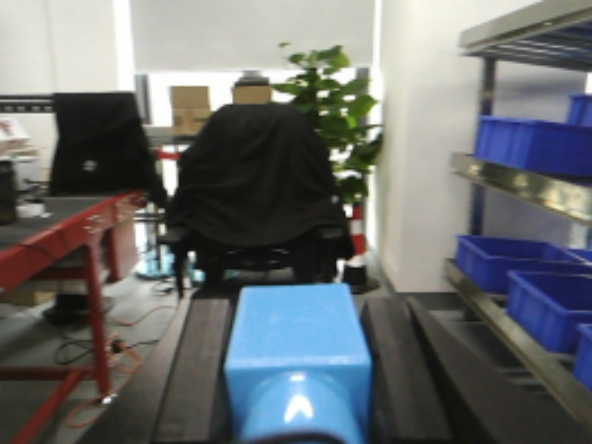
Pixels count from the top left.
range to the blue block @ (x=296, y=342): 0.09 m
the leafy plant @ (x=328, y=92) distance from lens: 2.67 m
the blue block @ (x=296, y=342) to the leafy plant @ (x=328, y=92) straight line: 2.67 m
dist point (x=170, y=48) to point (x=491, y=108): 1.92 m
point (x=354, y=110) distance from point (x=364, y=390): 2.67 m
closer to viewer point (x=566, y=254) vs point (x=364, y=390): point (x=364, y=390)
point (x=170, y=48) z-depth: 2.87 m
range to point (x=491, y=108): 2.04 m
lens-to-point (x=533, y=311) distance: 1.52 m
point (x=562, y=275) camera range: 1.66 m
